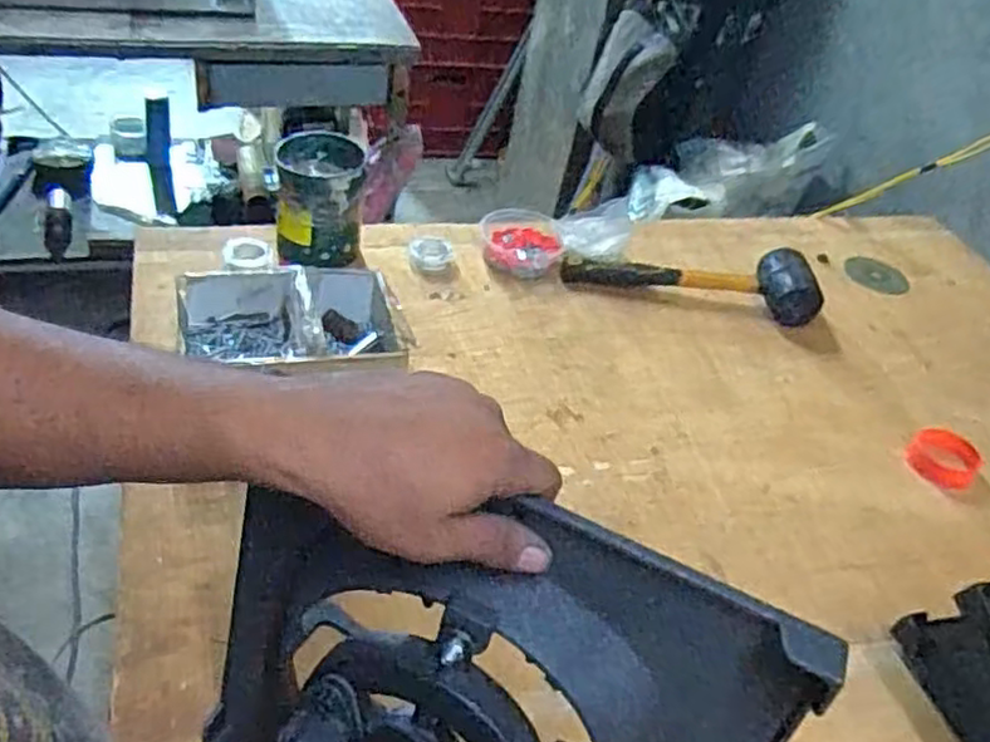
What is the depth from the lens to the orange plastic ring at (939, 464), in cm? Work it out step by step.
Opposite edges: (910, 438), (978, 478)
True span across the view ~ 8.3 cm
Span in the image = sqrt((978 - 910)**2 + (478 - 438)**2) = 79 px
Focal length ~ 830 px
Distance from the camera = focal length * true span / span in the image = 830 * 8.3 / 79 = 87.2 cm
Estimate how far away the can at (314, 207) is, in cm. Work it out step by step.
Opposite edges: (319, 130), (319, 267)
True span across the view ~ 17.0 cm
Span in the image = 267 - 130 = 137 px
Distance from the camera = focal length * true span / span in the image = 830 * 17.0 / 137 = 103.0 cm
